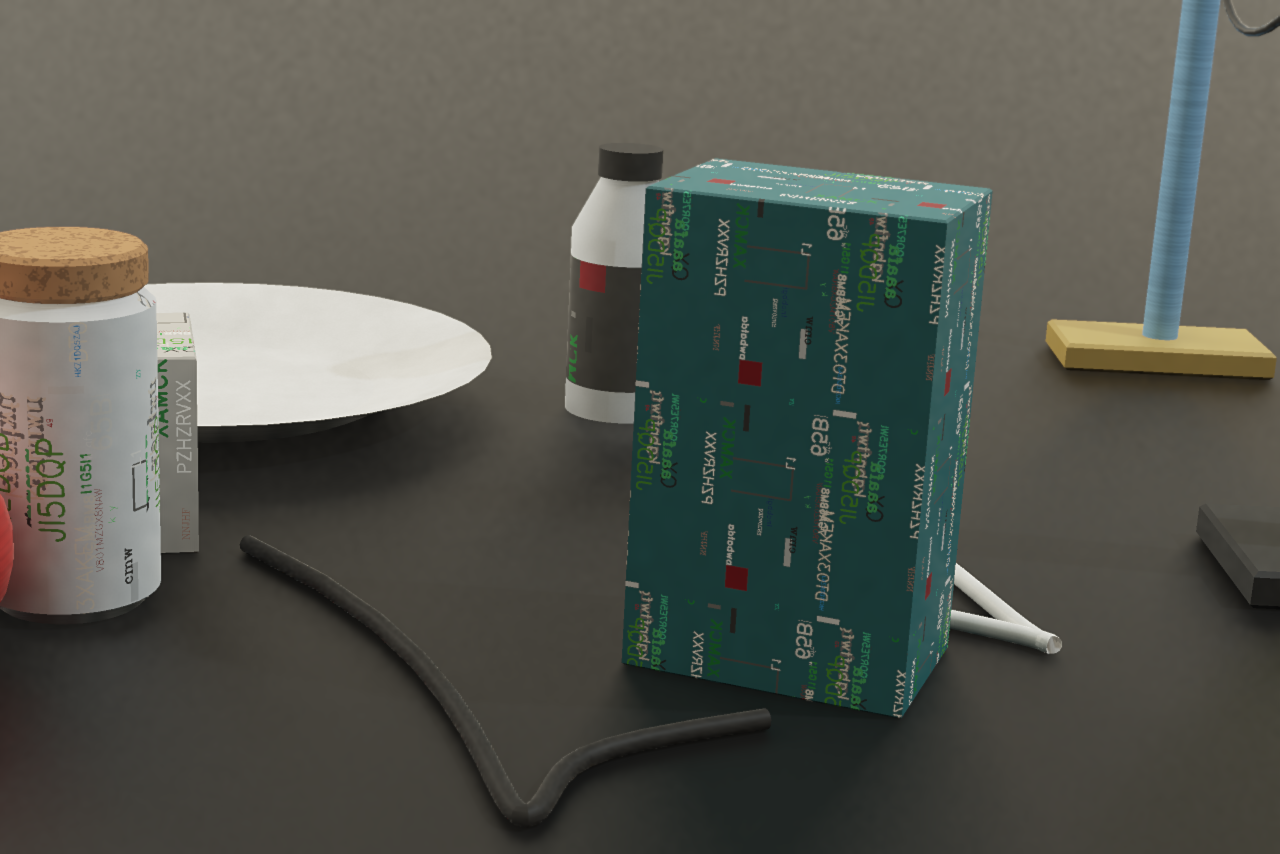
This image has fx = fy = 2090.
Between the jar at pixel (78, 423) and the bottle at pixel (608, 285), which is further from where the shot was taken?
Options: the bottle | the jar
the bottle

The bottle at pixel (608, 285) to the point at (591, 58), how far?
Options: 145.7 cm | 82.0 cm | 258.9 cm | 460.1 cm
145.7 cm

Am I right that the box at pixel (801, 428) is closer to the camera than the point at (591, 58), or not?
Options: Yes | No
Yes

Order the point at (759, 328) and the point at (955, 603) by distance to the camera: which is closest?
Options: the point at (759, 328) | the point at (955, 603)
the point at (759, 328)

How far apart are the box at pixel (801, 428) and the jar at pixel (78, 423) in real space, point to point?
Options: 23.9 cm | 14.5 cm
23.9 cm

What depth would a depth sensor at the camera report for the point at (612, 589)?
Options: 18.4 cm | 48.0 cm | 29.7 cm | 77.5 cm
77.5 cm

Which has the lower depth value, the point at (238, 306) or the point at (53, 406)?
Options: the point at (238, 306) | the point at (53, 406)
the point at (53, 406)

